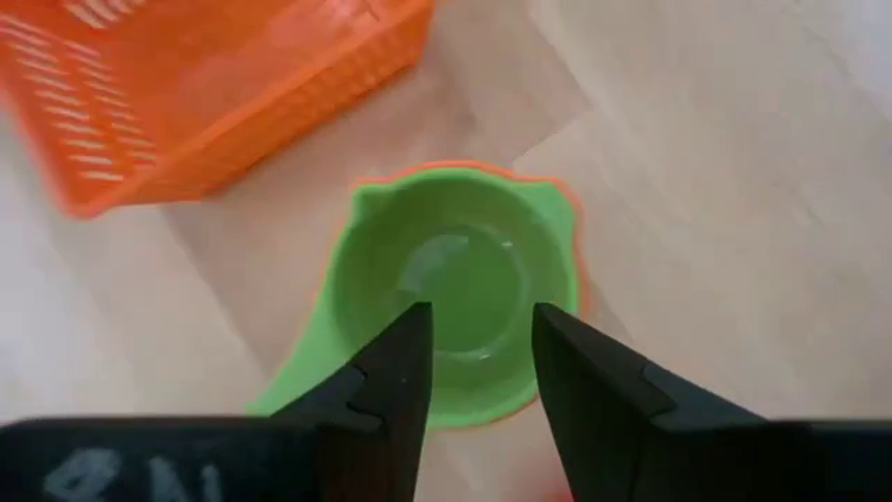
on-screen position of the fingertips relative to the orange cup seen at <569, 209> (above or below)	below
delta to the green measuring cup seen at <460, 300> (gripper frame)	0.2 inches to the left, 1.0 inches down and 2.6 inches forward
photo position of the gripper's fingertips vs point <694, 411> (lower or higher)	higher
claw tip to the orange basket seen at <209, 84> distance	7.2 inches
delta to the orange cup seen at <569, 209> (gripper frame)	1.1 inches to the right, 0.7 inches up and 1.6 inches forward
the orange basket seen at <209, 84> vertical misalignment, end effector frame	2.1 inches up
